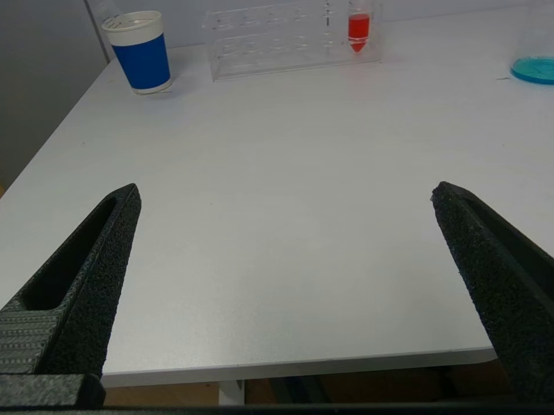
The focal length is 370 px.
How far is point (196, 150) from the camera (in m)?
0.40
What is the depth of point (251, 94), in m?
0.49
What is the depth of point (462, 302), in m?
0.23
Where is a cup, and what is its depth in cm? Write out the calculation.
Position in the image: (134, 29)
Opposite edges: (116, 56), (165, 49)
Size in pixels = √((165 - 116)² + (56 - 49)²) = 49 px
Physical size ≈ 6.7 cm
Distance = focal length × physical size / size in pixels = 370 × 6.7 / 49 = 50.6 cm
